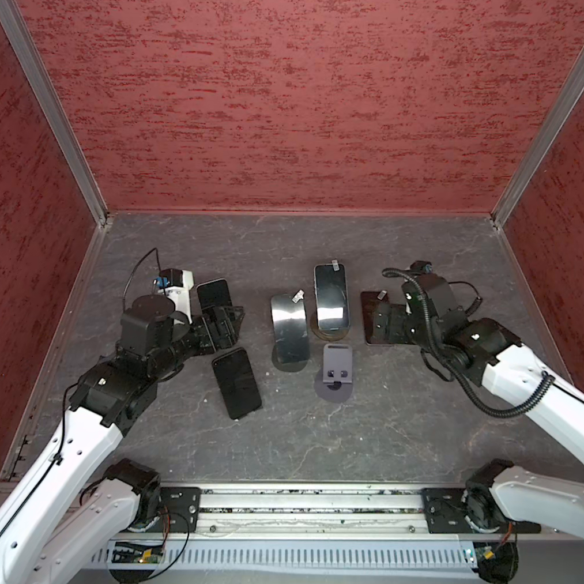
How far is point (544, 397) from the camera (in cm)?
46.3
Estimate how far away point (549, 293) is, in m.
1.055
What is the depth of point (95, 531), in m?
0.556
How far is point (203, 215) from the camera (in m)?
1.235
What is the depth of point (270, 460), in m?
0.813
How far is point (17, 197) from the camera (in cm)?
88.3
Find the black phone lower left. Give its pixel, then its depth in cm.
(236, 369), 81.7 cm
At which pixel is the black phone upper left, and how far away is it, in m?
(210, 294), 0.912 m
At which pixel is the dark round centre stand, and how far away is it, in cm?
(292, 367), 92.4 cm
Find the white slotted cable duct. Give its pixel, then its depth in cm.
(143, 558), 72.7 cm
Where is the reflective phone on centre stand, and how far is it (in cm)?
(291, 352), 88.5 cm
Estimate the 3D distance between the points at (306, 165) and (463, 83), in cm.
41.6
